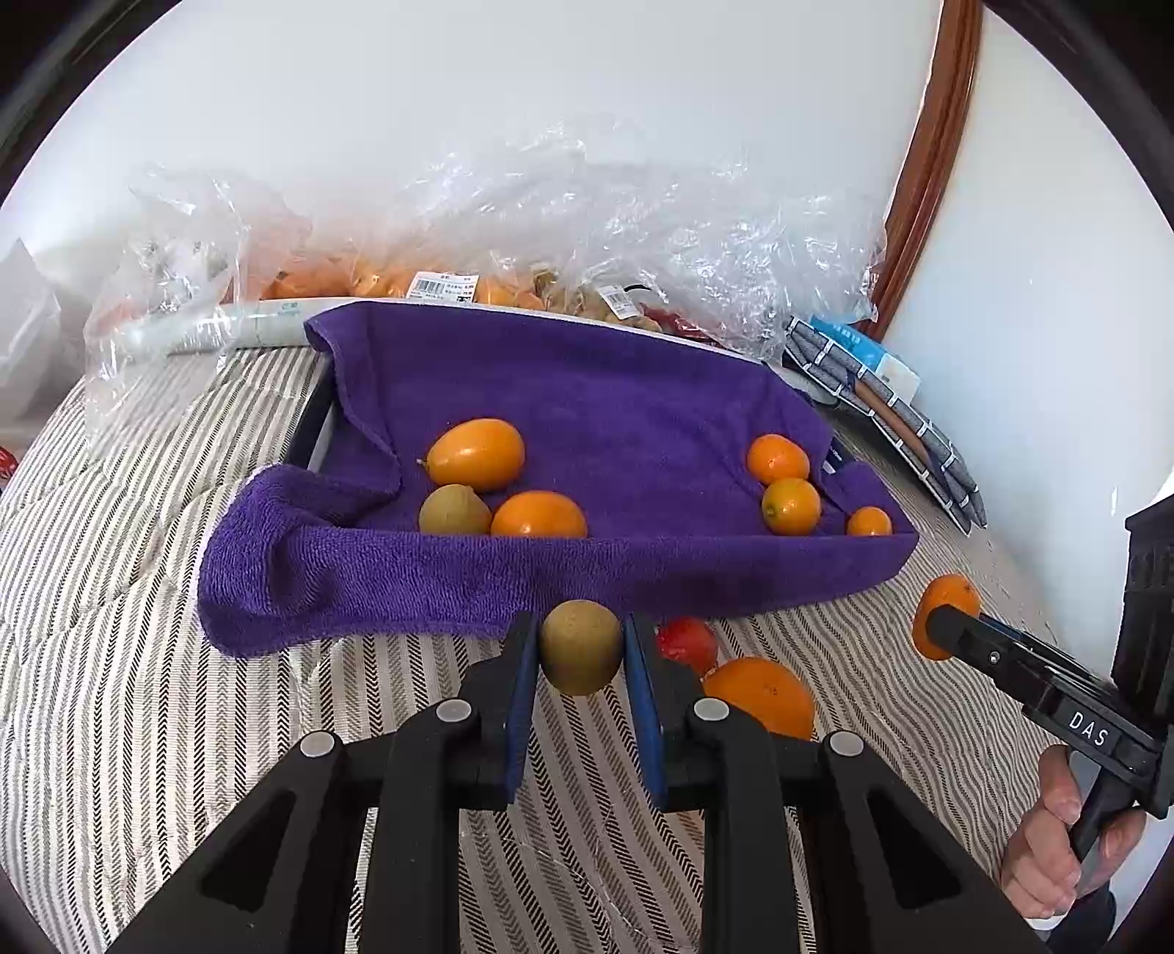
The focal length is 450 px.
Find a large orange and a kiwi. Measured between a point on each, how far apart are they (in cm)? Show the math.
Large orange: pixel (759, 694), depth ≈ 12.2 cm
Kiwi: pixel (453, 511), depth ≈ 15.3 cm
Gap across the image ≈ 11.4 cm
Depth gap = 15.3 − 12.2 = 3.1 cm
Total distance = √(gap across the image² + depth gap²) = √(11.4² + 3.1²) = 11.8 cm
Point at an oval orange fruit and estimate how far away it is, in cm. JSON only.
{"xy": [478, 453], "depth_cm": 18.0}
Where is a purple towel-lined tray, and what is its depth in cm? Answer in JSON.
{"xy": [587, 396], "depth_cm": 28.6}
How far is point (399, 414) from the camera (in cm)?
22.2
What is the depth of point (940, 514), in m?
0.35
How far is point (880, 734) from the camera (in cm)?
15.3
